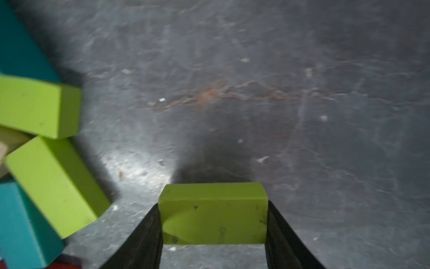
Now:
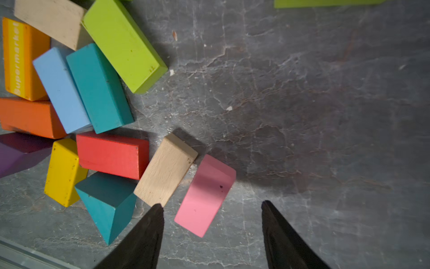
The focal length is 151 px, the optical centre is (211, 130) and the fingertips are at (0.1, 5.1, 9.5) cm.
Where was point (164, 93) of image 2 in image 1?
[104, 225]
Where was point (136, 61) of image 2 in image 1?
[70, 211]
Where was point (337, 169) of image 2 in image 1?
out of view
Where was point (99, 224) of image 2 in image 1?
out of view
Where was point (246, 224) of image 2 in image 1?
out of view
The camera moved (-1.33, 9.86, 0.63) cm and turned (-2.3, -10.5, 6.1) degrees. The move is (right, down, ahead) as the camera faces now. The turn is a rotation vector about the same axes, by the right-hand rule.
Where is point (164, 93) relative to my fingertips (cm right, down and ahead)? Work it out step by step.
Match in image 1: (104, 225)
Lens distortion: small
Corrected for the turn = (104, 225) rotated by (2.3, 10.5, -6.1) degrees = (152, 216)
Shift in y = 216 - 93 = 123 px
Pixels from centre = 216 - 130 = 86 px
Depth = (focal length × move down - pixels from centre × move ahead) / shift = (151 × 9.86 - 86 × 0.63) / 123 = (1488.86 - 54.18) / 123 = 1434.68 / 123 = 11.7 cm
Right of the camera ≈ -3.7 cm
Down from the camera ≈ -2.7 cm
From the fingertips = (right, down, depth) - fingertips = (-3.7, -2.7, 11.7) - (0.1, 5.1, 9.5) = (-3.8, -7.8, 2.2) cm
Would closing now pinch that exact spot? no
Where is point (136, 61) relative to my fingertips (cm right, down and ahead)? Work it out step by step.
Match in image 1: (70, 211)
Lens distortion: small
Corrected for the turn = (70, 211) rotated by (2.3, 10.5, -6.1) degrees = (124, 205)
Shift in y = 205 - 61 = 144 px
Pixels from centre = 205 - 130 = 75 px
Depth = (focal length × move down - pixels from centre × move ahead) / shift = (151 × 9.86 - 75 × 0.63) / 144 = (1488.86 - 47.25) / 144 = 1441.61 / 144 = 10.0 cm
Right of the camera ≈ -4.9 cm
Down from the camera ≈ -4.2 cm
From the fingertips = (right, down, depth) - fingertips = (-4.9, -4.2, 10.0) - (0.1, 5.1, 9.5) = (-5.0, -9.3, 0.5) cm
Would closing now pinch that exact spot? no
